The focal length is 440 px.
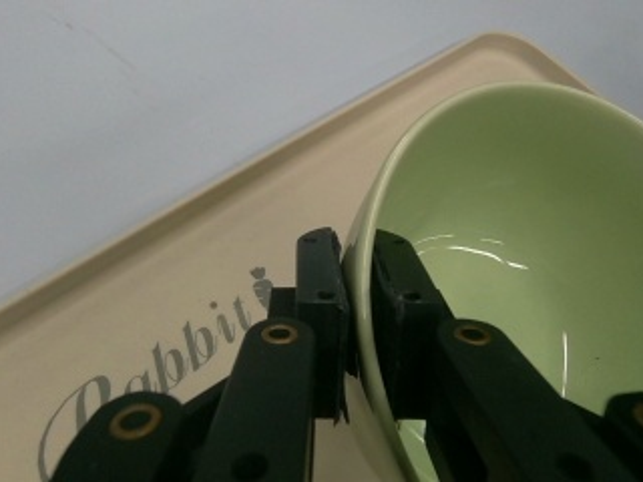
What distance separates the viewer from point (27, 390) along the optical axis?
142mm

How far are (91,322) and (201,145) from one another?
0.096 metres

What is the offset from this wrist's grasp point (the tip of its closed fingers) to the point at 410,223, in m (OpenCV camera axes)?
(0.023, -0.013, 0.027)

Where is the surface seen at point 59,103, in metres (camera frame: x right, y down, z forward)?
(-0.124, -0.065, 0.201)

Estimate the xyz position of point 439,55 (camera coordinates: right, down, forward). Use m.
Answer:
(0.071, -0.113, 0.267)

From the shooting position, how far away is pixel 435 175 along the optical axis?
121mm

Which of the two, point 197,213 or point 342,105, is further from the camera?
point 342,105

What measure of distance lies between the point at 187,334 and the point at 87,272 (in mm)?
44

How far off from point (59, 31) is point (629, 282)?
10.66 inches

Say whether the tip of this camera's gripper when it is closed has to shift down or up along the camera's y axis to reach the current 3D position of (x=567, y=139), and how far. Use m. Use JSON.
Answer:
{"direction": "up", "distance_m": 0.032}

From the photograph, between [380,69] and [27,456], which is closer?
[27,456]

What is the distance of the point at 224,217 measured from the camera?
0.624 ft

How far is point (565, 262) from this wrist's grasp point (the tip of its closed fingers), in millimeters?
74

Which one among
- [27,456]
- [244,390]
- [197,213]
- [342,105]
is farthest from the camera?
[342,105]

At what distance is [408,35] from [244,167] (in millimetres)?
170

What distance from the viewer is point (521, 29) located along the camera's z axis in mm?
328

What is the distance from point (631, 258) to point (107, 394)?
167 millimetres

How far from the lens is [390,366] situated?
7.7 centimetres

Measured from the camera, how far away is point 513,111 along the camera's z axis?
101 millimetres

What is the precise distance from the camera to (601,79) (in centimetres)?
31.9

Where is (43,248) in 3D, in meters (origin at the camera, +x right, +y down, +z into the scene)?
(-0.110, 0.003, 0.168)

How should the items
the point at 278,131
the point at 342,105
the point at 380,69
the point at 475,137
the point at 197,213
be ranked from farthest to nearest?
1. the point at 380,69
2. the point at 342,105
3. the point at 278,131
4. the point at 197,213
5. the point at 475,137

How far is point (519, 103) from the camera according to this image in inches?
3.92

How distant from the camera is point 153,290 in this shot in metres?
0.168

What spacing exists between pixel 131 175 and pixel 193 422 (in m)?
0.157

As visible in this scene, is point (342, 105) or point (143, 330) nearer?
point (143, 330)

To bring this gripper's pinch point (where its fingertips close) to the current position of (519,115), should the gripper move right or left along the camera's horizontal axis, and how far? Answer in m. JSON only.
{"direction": "right", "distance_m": 0.040}
